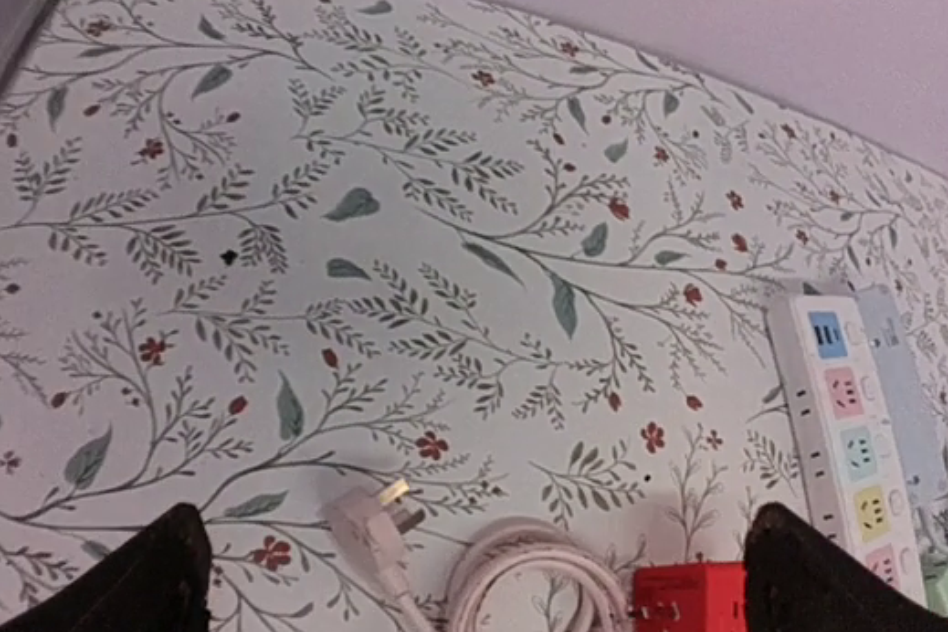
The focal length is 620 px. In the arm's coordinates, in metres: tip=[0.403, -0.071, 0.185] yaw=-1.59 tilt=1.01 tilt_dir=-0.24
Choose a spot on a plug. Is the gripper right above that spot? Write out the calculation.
Plug: pixel (366, 521)
Going straight down, the gripper lands at: (333, 556)
Offset right in the image: about 0.008 m
Offset up in the image: about 0.015 m
Image right, in the arm's axes = (cos(yaw), sin(yaw)) = (cos(-1.59), sin(-1.59)) = (-0.019, -1.000)
Image up, in the arm's axes = (-sin(yaw), cos(yaw)) = (1.000, -0.019)
Move = offset right * image right + offset up * image up = 0.008 * (-0.019, -1.000) + 0.015 * (1.000, -0.019) = (0.015, -0.008) m
Goal = tip + move = (0.403, -0.071) + (0.015, -0.008) = (0.418, -0.079) m
Length of the move = sqrt(0.015^2 + (-0.008)^2) = 0.017 m
Lined up (within 0.02 m)? 0.017 < 0.02, so yes
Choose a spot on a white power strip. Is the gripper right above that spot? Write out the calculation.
White power strip: pixel (850, 459)
Going straight down, the gripper lands at: (333, 556)
Offset right in the image: about 0.308 m
Offset up in the image: about 0.045 m
Image right, in the arm's axes = (cos(yaw), sin(yaw)) = (cos(-1.59), sin(-1.59)) = (-0.019, -1.000)
Image up, in the arm's axes = (-sin(yaw), cos(yaw)) = (1.000, -0.019)
Move = offset right * image right + offset up * image up = 0.308 * (-0.019, -1.000) + 0.045 * (1.000, -0.019) = (0.039, -0.309) m
Goal = tip + move = (0.403, -0.071) + (0.039, -0.309) = (0.442, -0.380) m
Length of the move = sqrt(0.039^2 + (-0.309)^2) = 0.311 m
Lined up (within 0.02 m)? 0.311 >= 0.02, so no
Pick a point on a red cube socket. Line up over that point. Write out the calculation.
Red cube socket: pixel (687, 605)
Going straight down, the gripper lands at: (333, 556)
Offset right in the image: about 0.153 m
Offset up in the image: about -0.025 m
Image right, in the arm's axes = (cos(yaw), sin(yaw)) = (cos(-1.59), sin(-1.59)) = (-0.019, -1.000)
Image up, in the arm's axes = (-sin(yaw), cos(yaw)) = (1.000, -0.019)
Move = offset right * image right + offset up * image up = 0.153 * (-0.019, -1.000) + (-0.025) * (1.000, -0.019) = (-0.028, -0.153) m
Goal = tip + move = (0.403, -0.071) + (-0.028, -0.153) = (0.375, -0.224) m
Length of the move = sqrt((-0.028)^2 + (-0.153)^2) = 0.156 m
Lined up already (within 0.02 m)? 0.156 >= 0.02, so no
